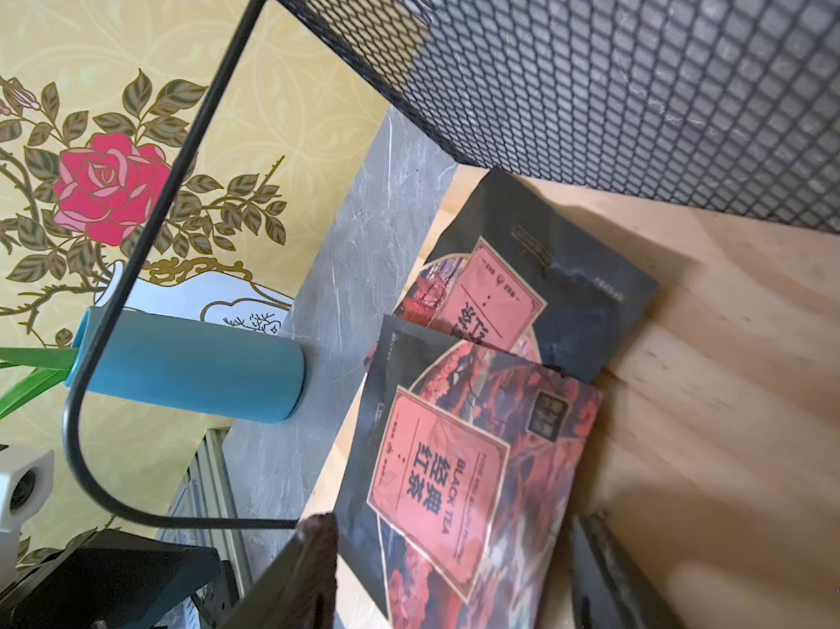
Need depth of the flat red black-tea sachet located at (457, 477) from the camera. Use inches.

5 in

